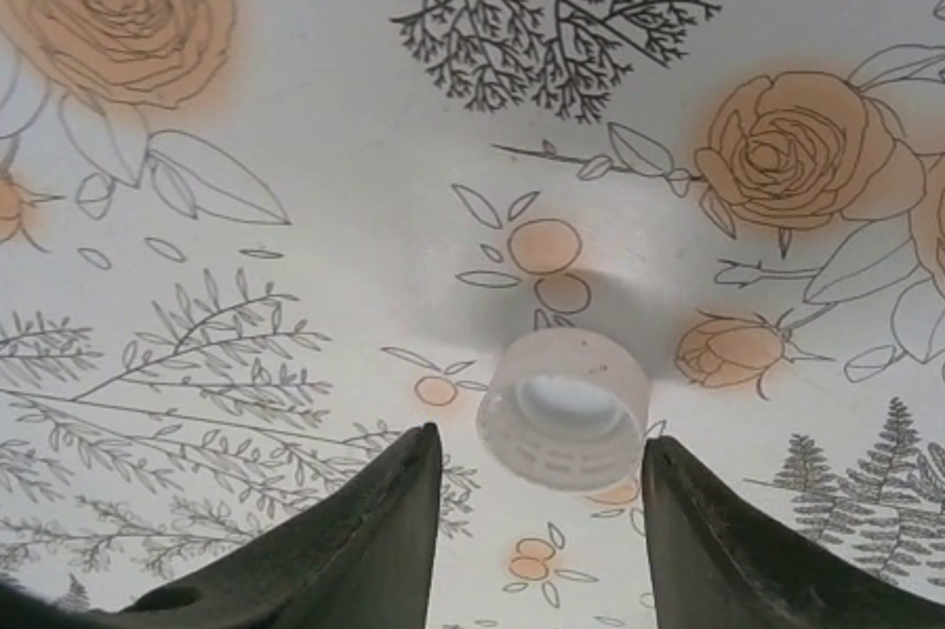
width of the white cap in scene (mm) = 29
